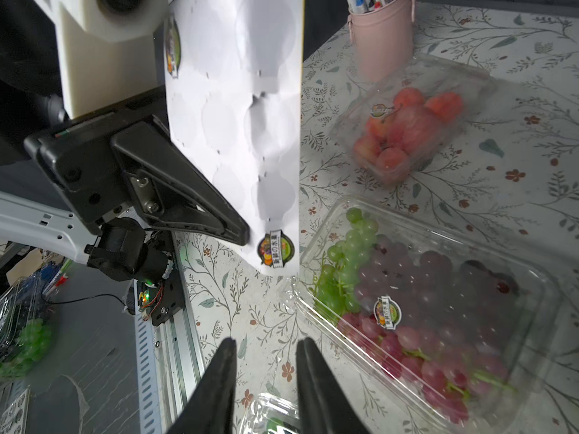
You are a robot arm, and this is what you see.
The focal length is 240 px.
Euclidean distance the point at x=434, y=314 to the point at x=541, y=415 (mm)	106
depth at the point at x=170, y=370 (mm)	373
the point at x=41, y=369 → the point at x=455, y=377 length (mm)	762
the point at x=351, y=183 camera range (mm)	396
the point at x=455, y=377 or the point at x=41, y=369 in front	point at x=455, y=377
